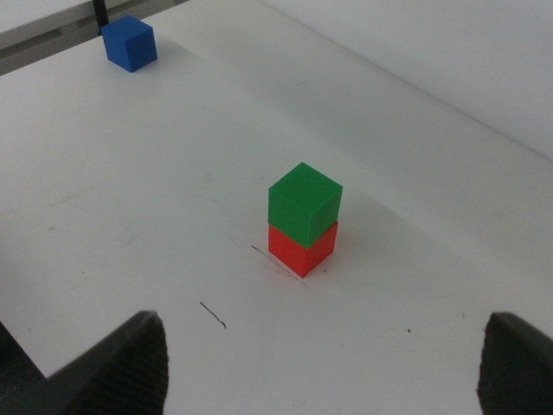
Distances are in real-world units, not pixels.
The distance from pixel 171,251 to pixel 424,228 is 28.1cm.
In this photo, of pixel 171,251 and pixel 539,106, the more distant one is pixel 539,106.
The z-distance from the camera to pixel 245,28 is 85.7cm.
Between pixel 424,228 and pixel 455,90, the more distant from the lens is pixel 455,90.
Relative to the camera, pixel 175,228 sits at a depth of 56.9cm.
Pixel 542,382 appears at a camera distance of 9.2cm.
